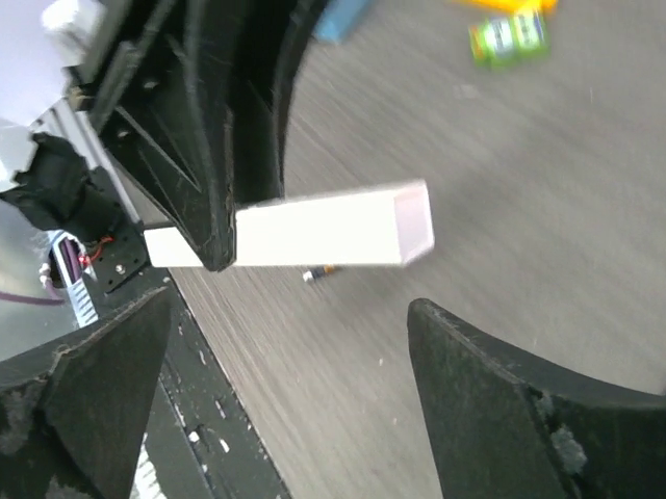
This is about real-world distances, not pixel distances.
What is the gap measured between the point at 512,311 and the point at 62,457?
362 mm

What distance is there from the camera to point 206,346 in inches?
17.83

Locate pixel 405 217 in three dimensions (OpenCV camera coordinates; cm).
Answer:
(2.4, -1.1, 15.5)

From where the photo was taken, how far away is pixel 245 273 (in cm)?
47.3

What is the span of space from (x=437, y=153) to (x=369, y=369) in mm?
224

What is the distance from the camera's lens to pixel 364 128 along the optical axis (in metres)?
0.50

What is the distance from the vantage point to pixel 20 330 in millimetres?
540

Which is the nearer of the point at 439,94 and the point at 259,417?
the point at 259,417

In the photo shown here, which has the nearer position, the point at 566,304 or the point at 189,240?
the point at 189,240

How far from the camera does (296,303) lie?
17.43 inches

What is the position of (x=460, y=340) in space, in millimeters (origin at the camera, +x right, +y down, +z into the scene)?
(28, 20, 103)

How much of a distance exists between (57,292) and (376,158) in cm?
42.8

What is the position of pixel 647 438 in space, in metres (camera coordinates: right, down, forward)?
(0.035, 0.021, 0.053)

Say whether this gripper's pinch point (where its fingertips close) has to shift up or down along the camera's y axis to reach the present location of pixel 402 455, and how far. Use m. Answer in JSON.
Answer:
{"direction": "down", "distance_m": 0.147}

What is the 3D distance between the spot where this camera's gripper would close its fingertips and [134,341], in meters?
0.05

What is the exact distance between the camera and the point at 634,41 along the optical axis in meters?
0.45

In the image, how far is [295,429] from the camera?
15.49 inches

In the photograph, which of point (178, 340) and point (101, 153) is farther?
point (101, 153)

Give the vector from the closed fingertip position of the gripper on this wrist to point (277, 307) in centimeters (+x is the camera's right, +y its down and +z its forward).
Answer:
(-4.1, 4.0, 29.8)

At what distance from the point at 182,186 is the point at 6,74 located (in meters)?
0.67

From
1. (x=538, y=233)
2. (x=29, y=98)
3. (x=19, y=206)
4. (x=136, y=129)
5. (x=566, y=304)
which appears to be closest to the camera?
(x=136, y=129)

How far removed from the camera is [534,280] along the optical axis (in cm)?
38.6

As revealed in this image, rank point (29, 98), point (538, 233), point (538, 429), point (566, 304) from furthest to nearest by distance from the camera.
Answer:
point (29, 98), point (538, 233), point (566, 304), point (538, 429)

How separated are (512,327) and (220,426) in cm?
27.4

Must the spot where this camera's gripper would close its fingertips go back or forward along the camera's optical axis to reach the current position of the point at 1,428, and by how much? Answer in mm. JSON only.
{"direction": "back", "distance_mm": 88}

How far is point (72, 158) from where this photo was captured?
18.57 inches

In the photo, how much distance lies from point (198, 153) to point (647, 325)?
0.35 meters
